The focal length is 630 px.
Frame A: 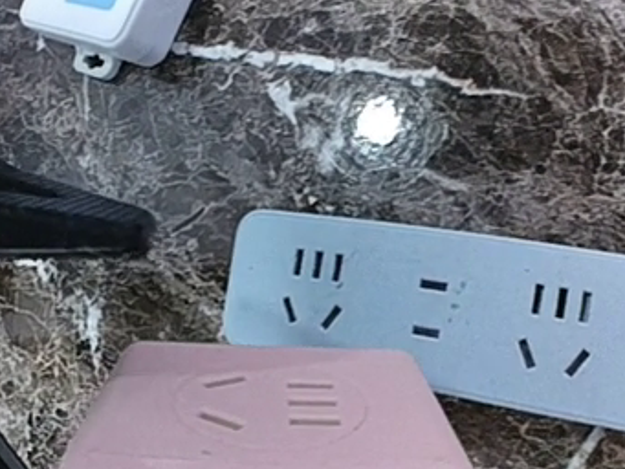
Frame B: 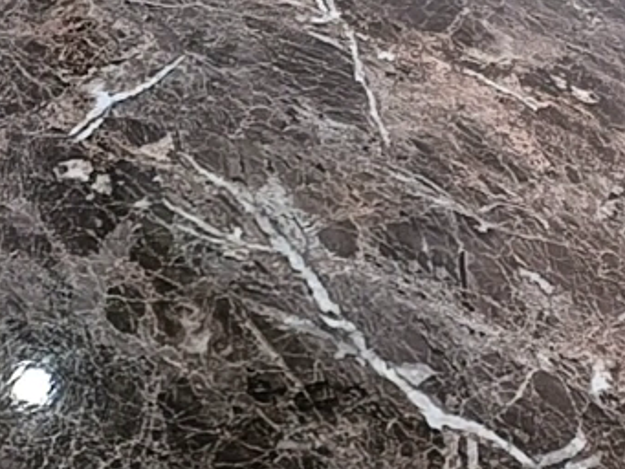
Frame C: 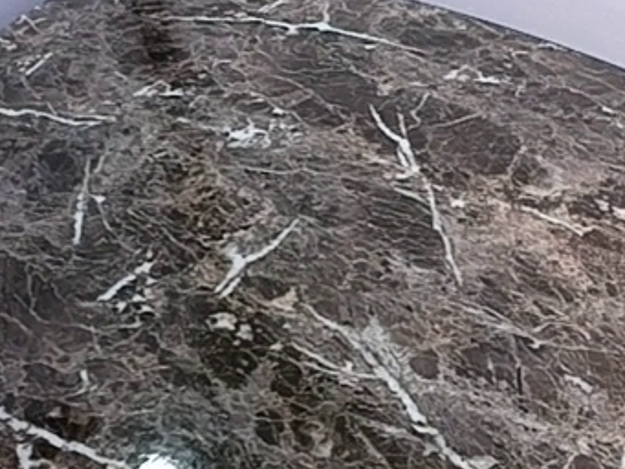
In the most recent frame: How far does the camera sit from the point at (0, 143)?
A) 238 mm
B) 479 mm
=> B
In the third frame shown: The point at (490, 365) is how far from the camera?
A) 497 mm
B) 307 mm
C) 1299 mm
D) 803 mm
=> B
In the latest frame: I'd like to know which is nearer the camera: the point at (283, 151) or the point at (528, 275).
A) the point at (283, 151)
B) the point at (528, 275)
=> B
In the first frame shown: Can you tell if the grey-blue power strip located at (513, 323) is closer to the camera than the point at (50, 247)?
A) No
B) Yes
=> A
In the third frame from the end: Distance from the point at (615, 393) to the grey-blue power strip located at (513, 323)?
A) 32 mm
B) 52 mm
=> A
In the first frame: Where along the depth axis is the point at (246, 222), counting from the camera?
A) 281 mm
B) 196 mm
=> B
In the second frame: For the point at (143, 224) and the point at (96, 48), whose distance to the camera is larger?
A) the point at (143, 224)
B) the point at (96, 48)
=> B
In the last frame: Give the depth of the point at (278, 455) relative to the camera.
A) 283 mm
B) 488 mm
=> A
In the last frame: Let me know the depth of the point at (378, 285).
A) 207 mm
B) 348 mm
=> B
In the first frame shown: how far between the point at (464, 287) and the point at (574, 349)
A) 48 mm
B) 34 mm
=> B
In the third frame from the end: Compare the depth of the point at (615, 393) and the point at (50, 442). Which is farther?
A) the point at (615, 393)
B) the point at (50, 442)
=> B
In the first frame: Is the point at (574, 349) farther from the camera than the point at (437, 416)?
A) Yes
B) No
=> A
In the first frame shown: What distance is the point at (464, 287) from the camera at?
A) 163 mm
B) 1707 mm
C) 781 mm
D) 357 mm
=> A
